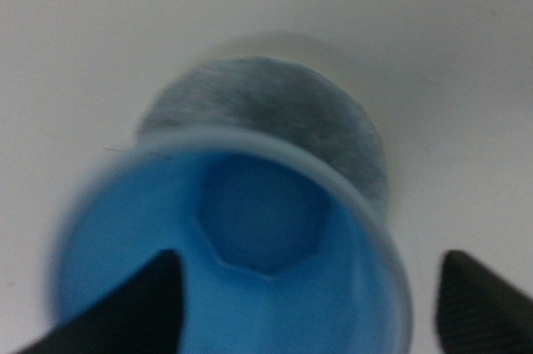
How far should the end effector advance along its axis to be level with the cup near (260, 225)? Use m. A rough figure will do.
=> 0.05 m
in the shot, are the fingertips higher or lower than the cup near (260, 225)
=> lower
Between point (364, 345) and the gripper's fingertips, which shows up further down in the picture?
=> point (364, 345)
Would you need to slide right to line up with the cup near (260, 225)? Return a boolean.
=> false
